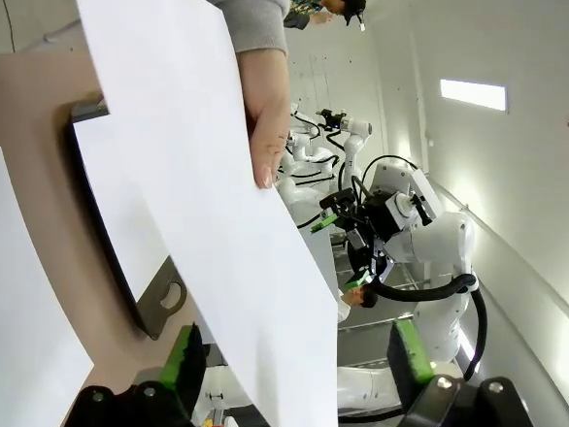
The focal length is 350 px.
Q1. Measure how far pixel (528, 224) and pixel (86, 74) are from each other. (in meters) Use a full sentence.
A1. Pixel (528, 224) and pixel (86, 74) are 2.94 m apart.

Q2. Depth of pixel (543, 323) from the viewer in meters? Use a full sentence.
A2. The depth of pixel (543, 323) is 2.06 m.

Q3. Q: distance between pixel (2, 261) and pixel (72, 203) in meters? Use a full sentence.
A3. A string stretched from pixel (2, 261) to pixel (72, 203) would measure 0.15 m.

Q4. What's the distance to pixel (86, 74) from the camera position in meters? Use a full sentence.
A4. Pixel (86, 74) has a depth from the camera of 0.46 m.

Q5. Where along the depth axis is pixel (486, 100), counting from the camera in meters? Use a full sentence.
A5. In this image, the depth of pixel (486, 100) is roughly 2.59 m.

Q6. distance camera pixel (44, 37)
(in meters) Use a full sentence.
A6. The estimated depth of pixel (44, 37) from the camera is 1.33 m.

